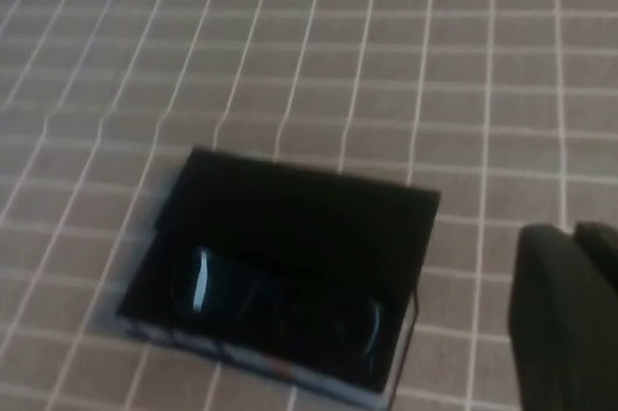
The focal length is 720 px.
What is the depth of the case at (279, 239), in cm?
43.9
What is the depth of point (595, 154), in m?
0.468
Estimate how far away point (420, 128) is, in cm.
50.6
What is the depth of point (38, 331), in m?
0.464
